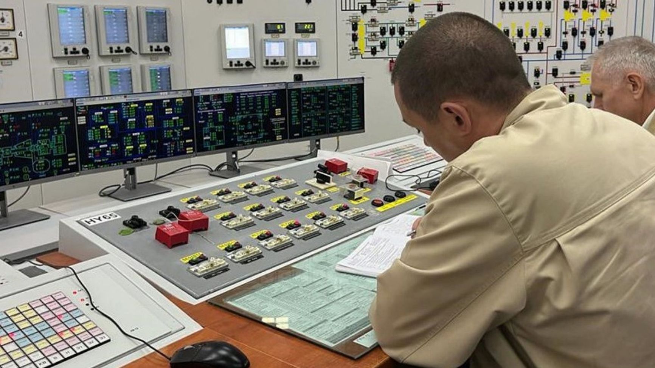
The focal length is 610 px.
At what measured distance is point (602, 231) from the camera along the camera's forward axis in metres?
1.01

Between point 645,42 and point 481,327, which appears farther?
point 645,42

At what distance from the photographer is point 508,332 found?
3.54ft

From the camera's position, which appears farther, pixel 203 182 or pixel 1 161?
pixel 203 182

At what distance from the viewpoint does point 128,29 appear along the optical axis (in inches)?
162

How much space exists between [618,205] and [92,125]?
2.30 meters

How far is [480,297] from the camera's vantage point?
103 centimetres

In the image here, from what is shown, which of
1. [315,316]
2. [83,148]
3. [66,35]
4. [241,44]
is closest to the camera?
[315,316]

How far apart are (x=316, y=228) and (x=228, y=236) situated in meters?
0.26

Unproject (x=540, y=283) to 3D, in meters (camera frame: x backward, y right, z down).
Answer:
(-1.01, 0.35, 0.16)

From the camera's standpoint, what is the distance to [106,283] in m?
1.41

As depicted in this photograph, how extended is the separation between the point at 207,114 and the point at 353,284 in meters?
1.86

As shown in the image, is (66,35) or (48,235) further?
(66,35)

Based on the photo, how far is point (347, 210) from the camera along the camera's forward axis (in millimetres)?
1998

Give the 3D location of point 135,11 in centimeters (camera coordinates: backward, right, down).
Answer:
(-415, -130, -117)

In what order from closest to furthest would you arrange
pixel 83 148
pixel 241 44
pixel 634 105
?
pixel 634 105 → pixel 83 148 → pixel 241 44

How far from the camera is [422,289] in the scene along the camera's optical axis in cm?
106

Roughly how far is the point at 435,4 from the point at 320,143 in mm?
1830

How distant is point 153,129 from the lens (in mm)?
2930

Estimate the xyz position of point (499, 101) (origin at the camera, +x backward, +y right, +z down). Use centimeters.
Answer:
(-114, 32, -15)

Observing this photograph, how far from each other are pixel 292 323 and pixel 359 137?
3.75 meters

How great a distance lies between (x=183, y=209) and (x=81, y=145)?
1.04 metres

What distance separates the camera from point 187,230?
1.70 meters
